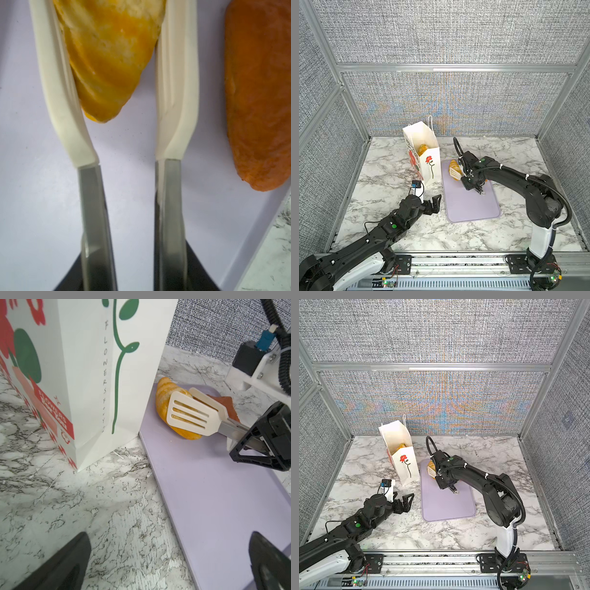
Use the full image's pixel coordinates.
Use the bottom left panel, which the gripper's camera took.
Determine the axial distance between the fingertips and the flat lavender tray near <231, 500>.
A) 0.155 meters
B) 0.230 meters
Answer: A
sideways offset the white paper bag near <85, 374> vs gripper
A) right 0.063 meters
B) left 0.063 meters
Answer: B
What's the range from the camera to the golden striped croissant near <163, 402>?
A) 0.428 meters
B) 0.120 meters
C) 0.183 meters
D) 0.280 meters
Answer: D
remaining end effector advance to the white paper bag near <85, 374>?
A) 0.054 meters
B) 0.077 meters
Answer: B
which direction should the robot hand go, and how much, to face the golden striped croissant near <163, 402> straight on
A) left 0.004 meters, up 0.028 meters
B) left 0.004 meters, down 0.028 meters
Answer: A
